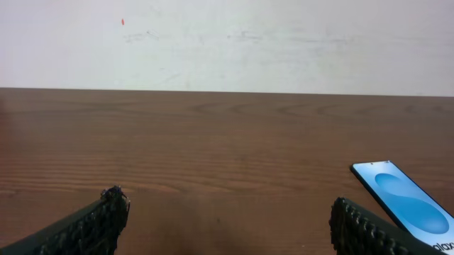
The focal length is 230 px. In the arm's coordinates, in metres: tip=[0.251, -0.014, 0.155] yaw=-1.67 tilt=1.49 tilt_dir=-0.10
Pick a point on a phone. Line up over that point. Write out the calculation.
Phone: at (412, 208)
Where the gripper would land: below the image
Offset right in the image ~ 0.251 m
Offset up in the image ~ 0.138 m
Image right, in the arm's axes = (cos(yaw), sin(yaw)) = (cos(-1.67), sin(-1.67)) = (-0.099, -0.995)
Image up, in the arm's axes = (-sin(yaw), cos(yaw)) = (0.995, -0.099)
Move = offset right * image right + offset up * image up = 0.251 * (-0.099, -0.995) + 0.138 * (0.995, -0.099) = (0.112, -0.263) m
Goal = tip + move = (0.251, -0.014) + (0.112, -0.263) = (0.363, -0.277) m
Length of the move = sqrt(0.112**2 + (-0.263)**2) = 0.286 m
Lined up before moving (within 0.02 m)? 0.286 >= 0.02, so no
